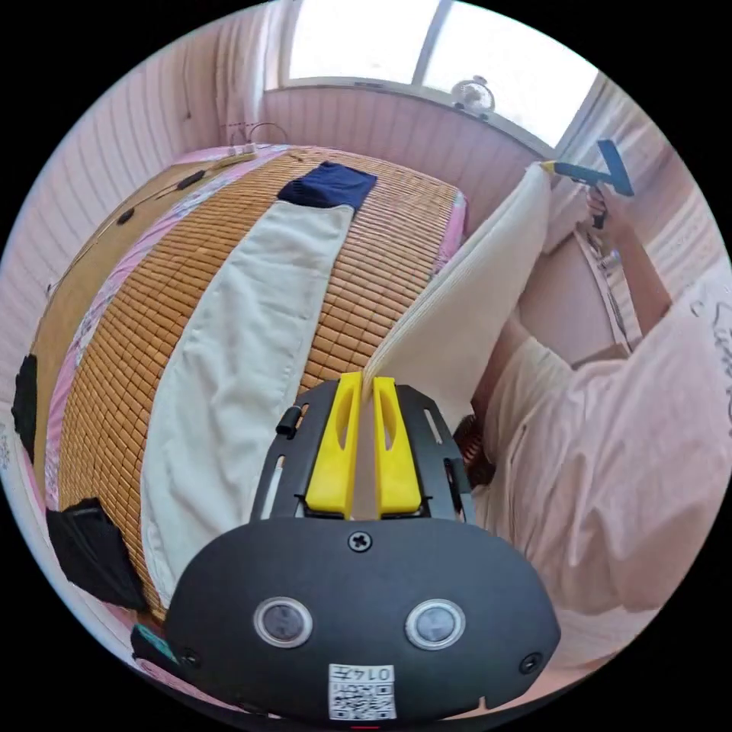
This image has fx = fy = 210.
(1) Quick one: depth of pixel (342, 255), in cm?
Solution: Looks like 38.0 cm.
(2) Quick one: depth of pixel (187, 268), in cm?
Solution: Looks like 31.7 cm.
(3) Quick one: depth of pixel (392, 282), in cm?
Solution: Looks like 38.3 cm.
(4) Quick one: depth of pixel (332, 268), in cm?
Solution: Looks like 36.8 cm.
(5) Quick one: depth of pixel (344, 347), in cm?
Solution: Looks like 32.7 cm.
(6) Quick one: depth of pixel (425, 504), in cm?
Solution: Looks like 6.0 cm.
